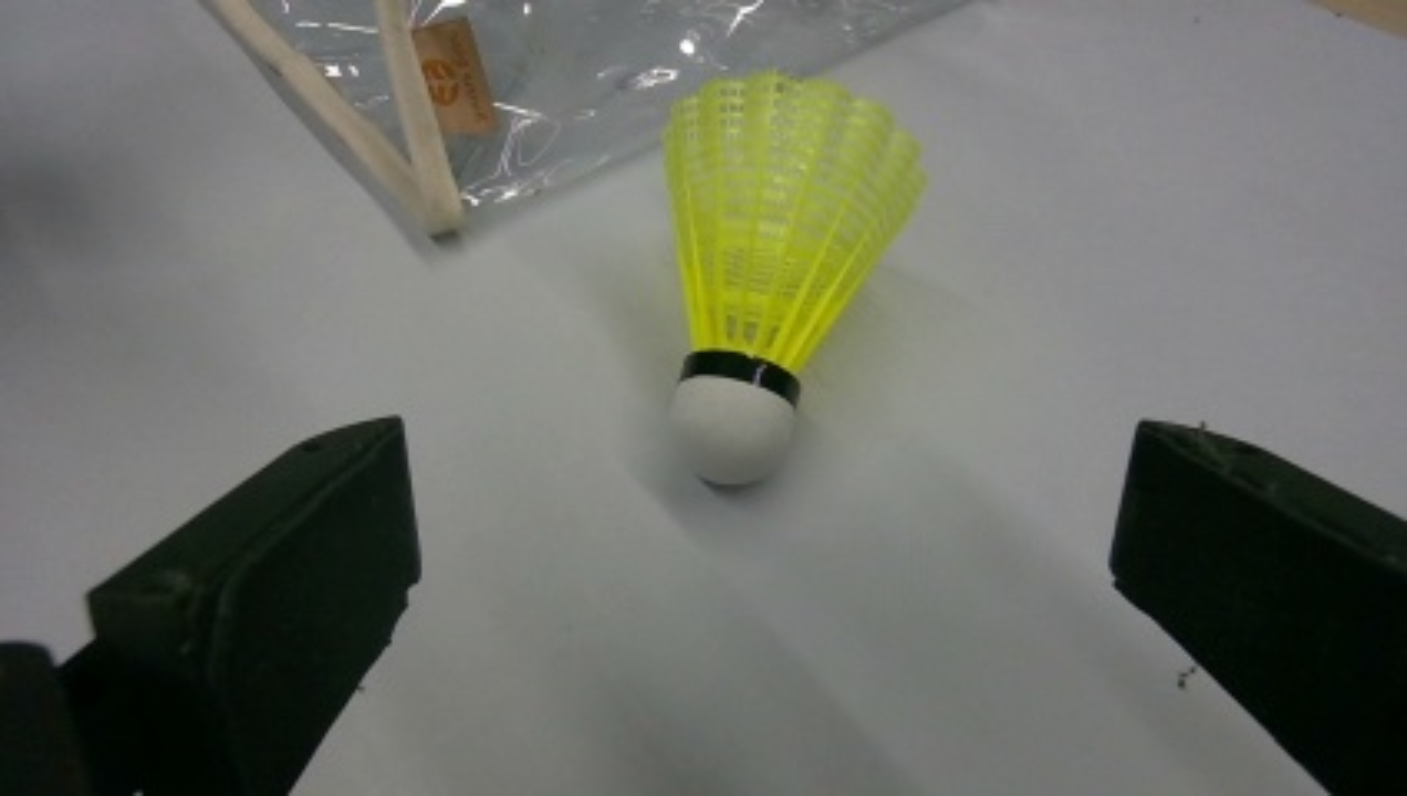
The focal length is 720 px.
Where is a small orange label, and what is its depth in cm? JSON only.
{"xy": [446, 51], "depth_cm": 20.0}
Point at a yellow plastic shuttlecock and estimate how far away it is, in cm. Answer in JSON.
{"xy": [794, 170], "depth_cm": 14.9}
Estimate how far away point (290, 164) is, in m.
0.22
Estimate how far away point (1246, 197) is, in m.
0.22
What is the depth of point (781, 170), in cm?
14.9
